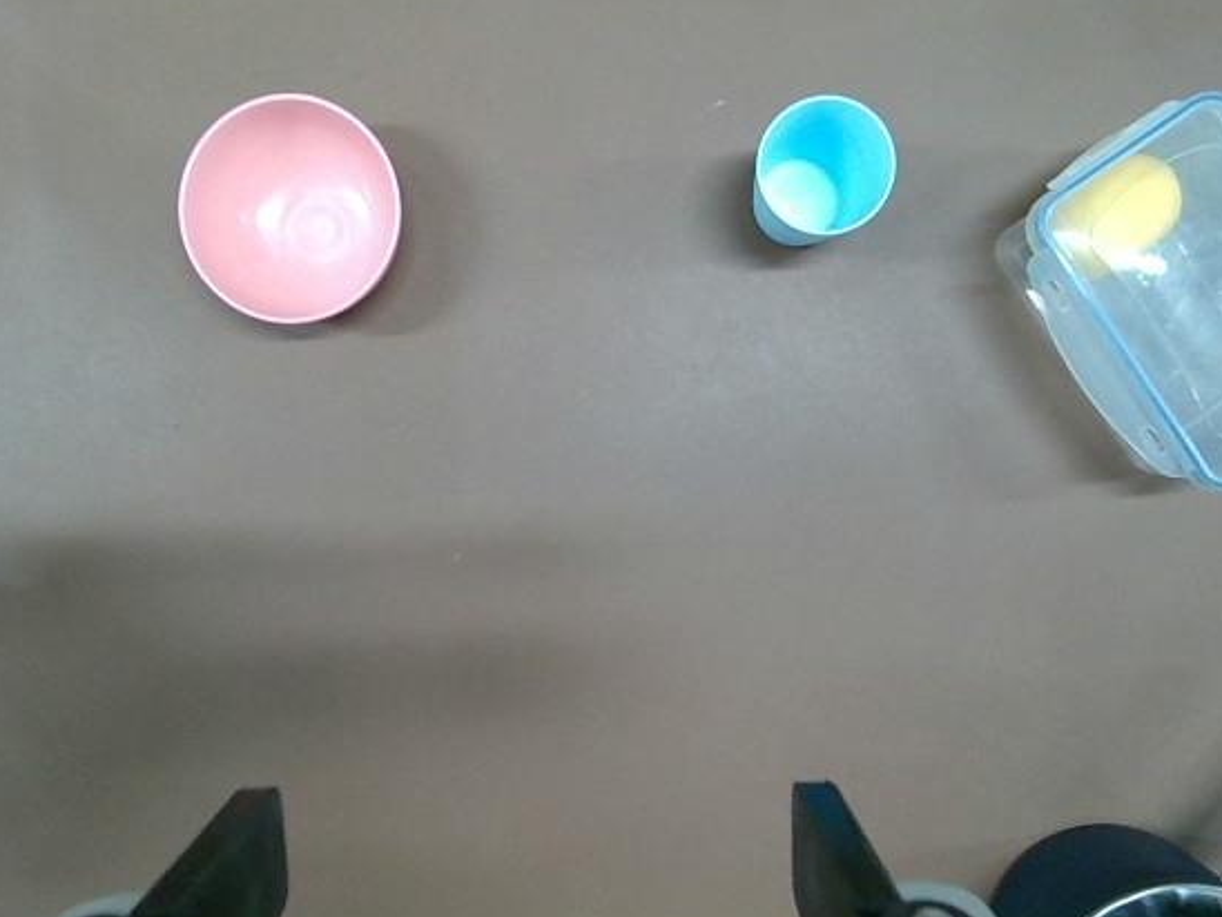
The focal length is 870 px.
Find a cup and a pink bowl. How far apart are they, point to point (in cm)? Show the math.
Cup: at (823, 181), depth ≈ 54.8 cm
Pink bowl: at (288, 199), depth ≈ 55.2 cm
Gap in the image plane ≈ 34.3 cm
Depth gap = 55.2 − 54.8 = 0.4 cm
Straight-line distance = √(gap in the image plane² + depth gap²) = √(34.3² + 0.4²) = 34.3 cm
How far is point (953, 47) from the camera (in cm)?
54.7
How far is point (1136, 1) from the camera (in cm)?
54.2
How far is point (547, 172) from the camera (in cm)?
55.8
